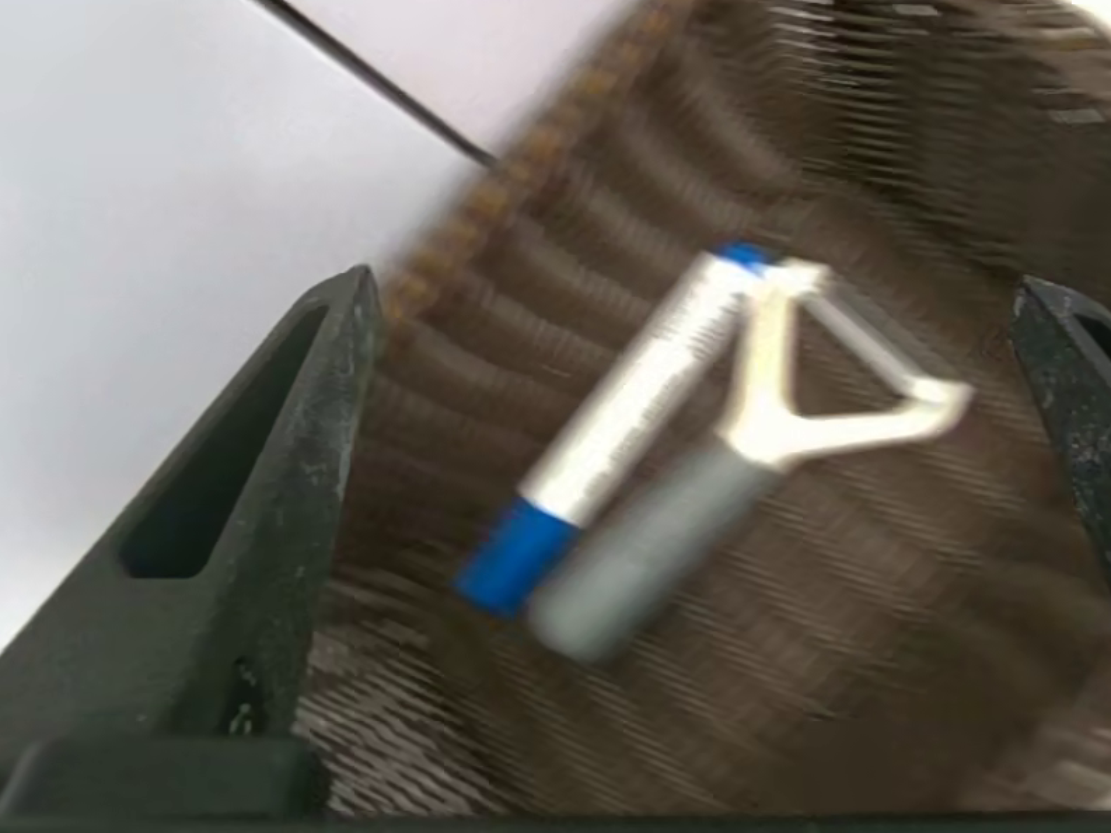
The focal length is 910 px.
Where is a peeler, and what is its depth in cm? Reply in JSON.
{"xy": [626, 569], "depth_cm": 27.7}
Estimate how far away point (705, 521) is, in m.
0.280
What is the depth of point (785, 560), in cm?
28.5
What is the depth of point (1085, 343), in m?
0.108
